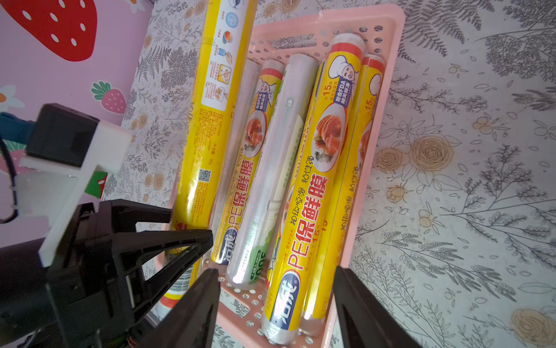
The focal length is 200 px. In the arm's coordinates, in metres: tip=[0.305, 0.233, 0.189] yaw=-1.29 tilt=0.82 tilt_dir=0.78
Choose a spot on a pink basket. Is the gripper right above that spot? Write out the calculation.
Pink basket: pixel (377, 22)
Where the gripper would land: (332, 248)
Gap right in the picture ≈ 0.065 m
Gap up in the picture ≈ 0.209 m
Picture right, in the arm's axes = (cos(yaw), sin(yaw)) = (cos(-1.29), sin(-1.29)) = (0.277, -0.961)
Picture up, in the arm's axes = (-sin(yaw), cos(yaw)) = (0.961, 0.277)
Move = gap right × picture right + gap up × picture up = 0.065 × (0.277, -0.961) + 0.209 × (0.961, 0.277) = (0.219, -0.005) m
Goal = tip + move = (0.305, 0.233) + (0.219, -0.005) = (0.524, 0.228) m
Distance to move = √(0.219² + (-0.005)²) = 0.219 m
Lined up (within 0.02 m)? 0.219 ≥ 0.02, so no
